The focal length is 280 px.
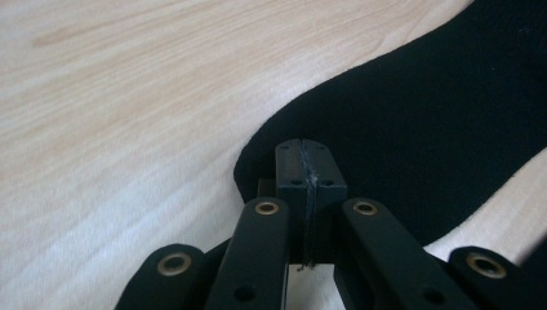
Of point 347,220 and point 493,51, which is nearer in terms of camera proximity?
point 347,220

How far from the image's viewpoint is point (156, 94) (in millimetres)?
127

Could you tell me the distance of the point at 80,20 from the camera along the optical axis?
0.474ft

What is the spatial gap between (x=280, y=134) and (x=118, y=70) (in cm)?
8.8

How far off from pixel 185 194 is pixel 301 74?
0.080 m

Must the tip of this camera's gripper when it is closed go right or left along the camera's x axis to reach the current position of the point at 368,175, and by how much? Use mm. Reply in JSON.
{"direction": "right", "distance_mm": 24}

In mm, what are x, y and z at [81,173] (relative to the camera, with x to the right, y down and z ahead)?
(-75, 7, 109)

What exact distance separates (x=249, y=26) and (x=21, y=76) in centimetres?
11.0

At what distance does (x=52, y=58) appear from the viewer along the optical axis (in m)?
0.132

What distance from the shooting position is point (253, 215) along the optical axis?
6.9 centimetres

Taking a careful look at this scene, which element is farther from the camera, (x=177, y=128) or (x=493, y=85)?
(x=493, y=85)

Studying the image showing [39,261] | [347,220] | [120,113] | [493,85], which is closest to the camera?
[347,220]

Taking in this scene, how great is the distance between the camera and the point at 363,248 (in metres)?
0.060

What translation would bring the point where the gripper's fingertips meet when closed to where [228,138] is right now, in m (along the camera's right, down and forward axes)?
(-0.029, -0.015, 0.007)

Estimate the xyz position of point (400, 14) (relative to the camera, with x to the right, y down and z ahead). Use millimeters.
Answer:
(76, -84, 167)

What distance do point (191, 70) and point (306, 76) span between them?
0.056 m

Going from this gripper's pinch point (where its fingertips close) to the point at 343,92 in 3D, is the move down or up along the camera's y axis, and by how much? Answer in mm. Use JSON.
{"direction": "up", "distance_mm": 38}

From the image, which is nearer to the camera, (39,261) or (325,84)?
(39,261)

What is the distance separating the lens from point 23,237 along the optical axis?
97 mm

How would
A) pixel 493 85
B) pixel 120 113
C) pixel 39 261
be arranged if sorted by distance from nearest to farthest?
pixel 39 261, pixel 120 113, pixel 493 85

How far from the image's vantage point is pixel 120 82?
0.424 ft

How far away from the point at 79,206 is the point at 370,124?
0.123 meters

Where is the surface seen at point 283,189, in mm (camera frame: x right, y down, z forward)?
(3, 9, 77)

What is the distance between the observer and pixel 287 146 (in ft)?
0.319

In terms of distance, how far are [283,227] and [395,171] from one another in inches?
2.60

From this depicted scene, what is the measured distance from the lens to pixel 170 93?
0.421 ft

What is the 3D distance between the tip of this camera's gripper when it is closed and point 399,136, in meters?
0.052
